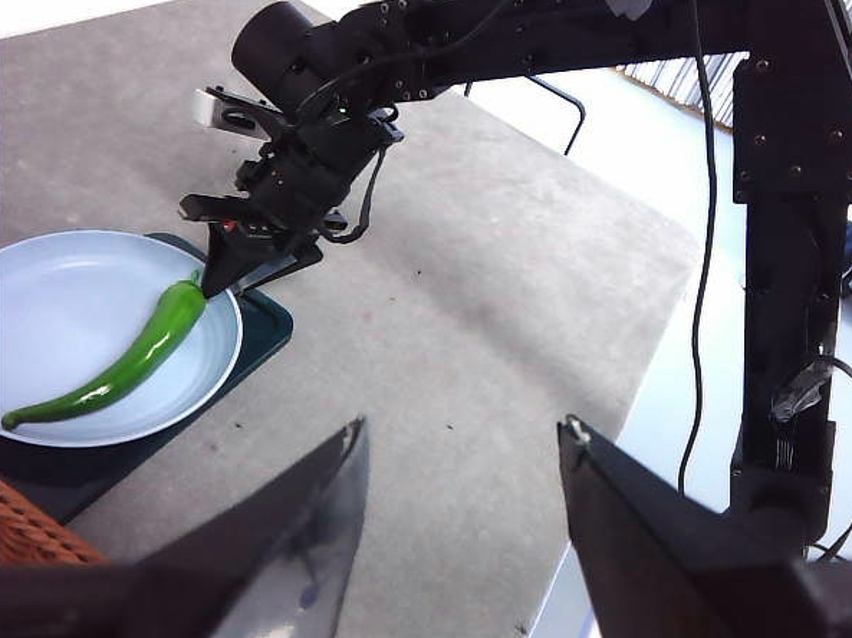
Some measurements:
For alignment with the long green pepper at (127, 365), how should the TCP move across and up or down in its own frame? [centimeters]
left: 24.6, down: 13.5
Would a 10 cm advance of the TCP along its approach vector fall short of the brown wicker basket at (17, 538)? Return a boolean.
true
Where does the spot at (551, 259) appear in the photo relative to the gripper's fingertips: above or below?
above
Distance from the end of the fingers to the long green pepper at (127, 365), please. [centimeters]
42.9
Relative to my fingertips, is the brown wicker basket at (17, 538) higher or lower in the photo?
lower
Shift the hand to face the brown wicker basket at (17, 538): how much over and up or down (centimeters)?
left: 24.7, down: 17.3
